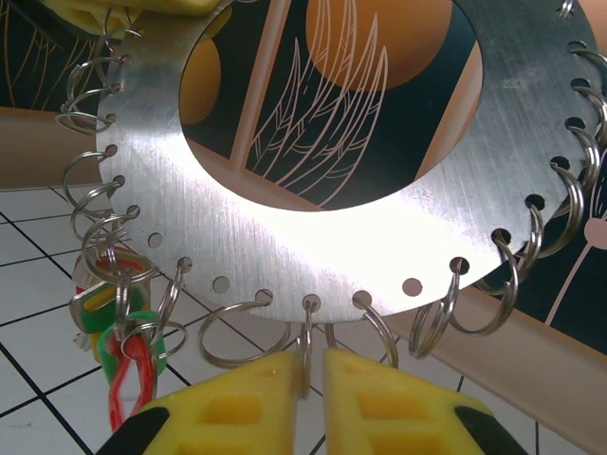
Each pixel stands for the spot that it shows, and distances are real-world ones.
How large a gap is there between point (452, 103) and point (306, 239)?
0.505m

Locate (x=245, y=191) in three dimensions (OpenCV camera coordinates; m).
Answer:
(-0.113, -0.079, 0.728)

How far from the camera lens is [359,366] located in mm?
79

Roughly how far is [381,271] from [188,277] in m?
0.048

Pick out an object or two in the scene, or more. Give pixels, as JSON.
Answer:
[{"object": "keyring", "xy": [306, 346]}]

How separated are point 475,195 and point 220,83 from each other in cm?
72.1

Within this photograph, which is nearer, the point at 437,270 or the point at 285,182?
the point at 437,270

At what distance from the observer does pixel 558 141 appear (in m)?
0.087

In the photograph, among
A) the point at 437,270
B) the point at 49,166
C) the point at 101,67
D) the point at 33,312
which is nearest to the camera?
the point at 437,270

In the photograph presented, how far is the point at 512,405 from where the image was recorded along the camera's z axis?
1.675ft

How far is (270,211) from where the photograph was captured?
9.5 centimetres

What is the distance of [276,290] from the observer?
0.293ft

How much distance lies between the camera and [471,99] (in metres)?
0.503

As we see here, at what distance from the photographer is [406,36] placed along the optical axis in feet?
1.752

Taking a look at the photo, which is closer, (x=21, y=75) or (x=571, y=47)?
(x=571, y=47)

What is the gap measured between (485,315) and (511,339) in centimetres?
4.7

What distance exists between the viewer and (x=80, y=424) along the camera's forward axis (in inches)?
11.84

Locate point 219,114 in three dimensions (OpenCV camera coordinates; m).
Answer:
(-0.164, -0.230, 0.734)
